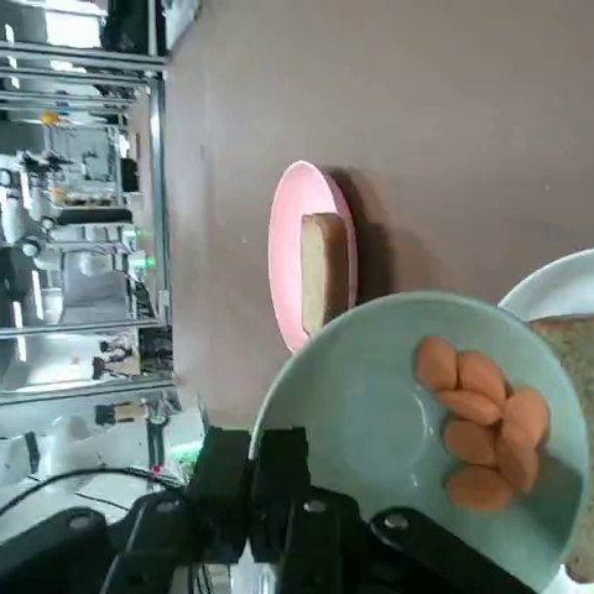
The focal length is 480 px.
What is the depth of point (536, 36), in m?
0.234
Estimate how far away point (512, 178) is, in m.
0.254
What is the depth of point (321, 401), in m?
0.170
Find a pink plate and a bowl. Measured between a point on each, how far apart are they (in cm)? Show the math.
Pink plate: pixel (306, 191), depth ≈ 48.6 cm
Bowl: pixel (348, 389), depth ≈ 17.5 cm
Gap in the image plane ≈ 14.4 cm
Depth gap = 48.6 - 17.5 = 31.1 cm
Total distance = sqrt(gap in the image plane^2 + depth gap^2) = sqrt(14.4^2 + 31.1^2) = 34.3 cm
